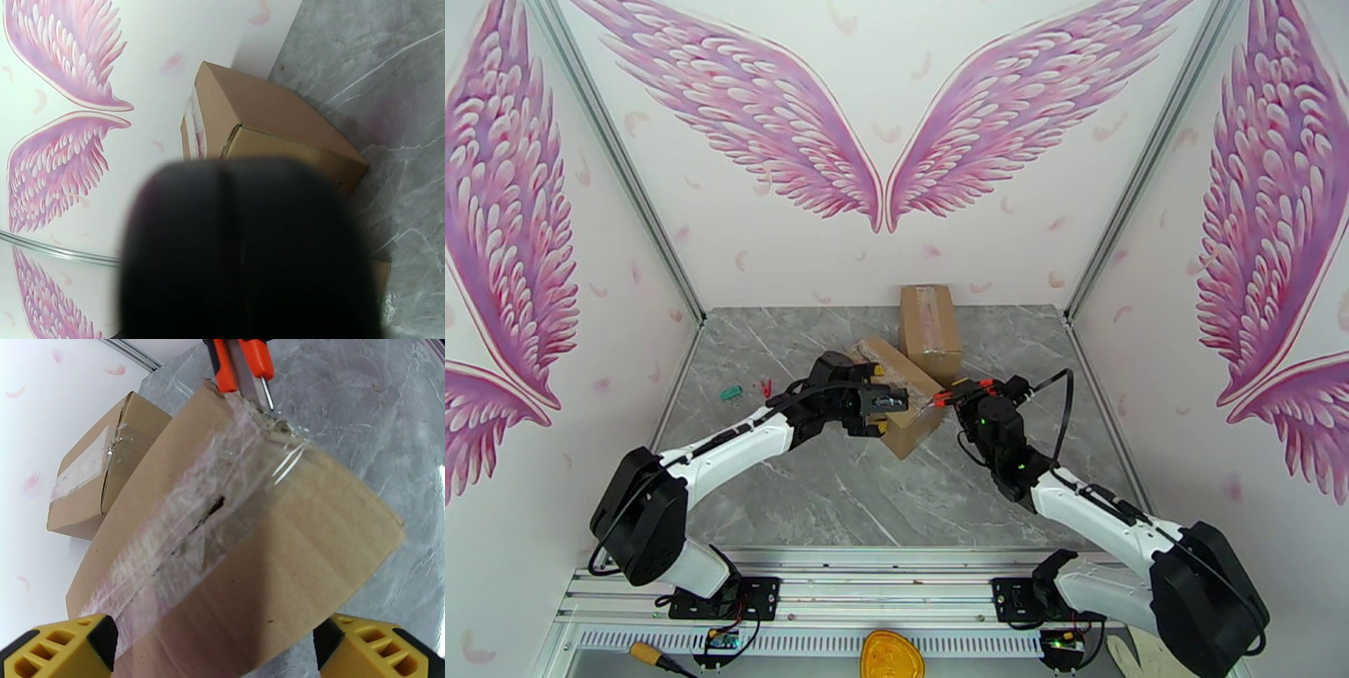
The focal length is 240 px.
What depth would a depth sensor at the camera report for the taped box at <266, 562>? Round it.
=> 3 inches
Should the jaws be shifted right to match up with the taped box at <266, 562>?
A) Yes B) No
=> A
